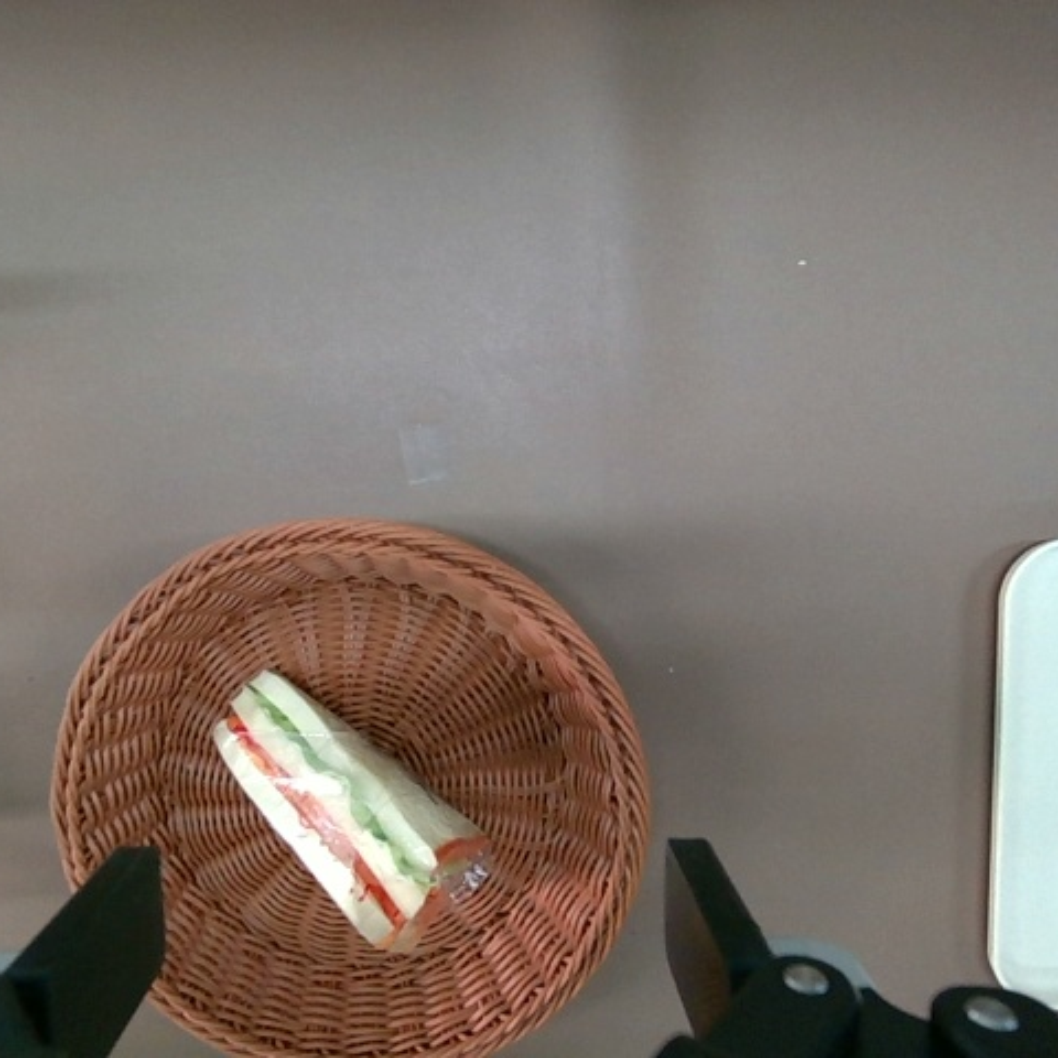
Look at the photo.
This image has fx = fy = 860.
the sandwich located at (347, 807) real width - 2.3 inches
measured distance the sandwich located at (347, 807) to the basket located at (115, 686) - 5.4 inches
